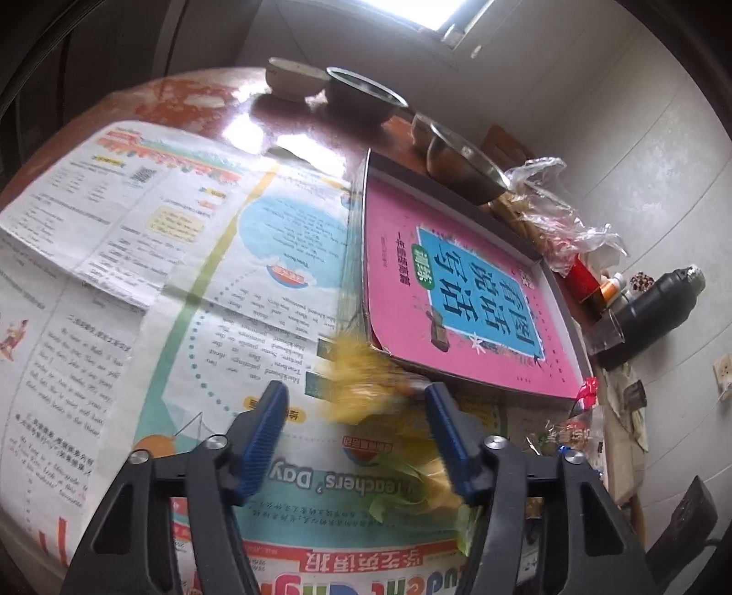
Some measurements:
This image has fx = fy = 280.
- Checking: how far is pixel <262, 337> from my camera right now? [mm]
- The camera is 145 mm from pixel <262, 337>.
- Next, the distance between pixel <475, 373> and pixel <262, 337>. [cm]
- It's about 15.1 cm.
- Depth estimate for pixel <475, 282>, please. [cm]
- Roughly 26.2 cm.
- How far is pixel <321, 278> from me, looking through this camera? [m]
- Its depth is about 0.188 m.
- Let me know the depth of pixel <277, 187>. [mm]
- That's 214 mm.
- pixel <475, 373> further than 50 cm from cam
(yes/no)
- No.
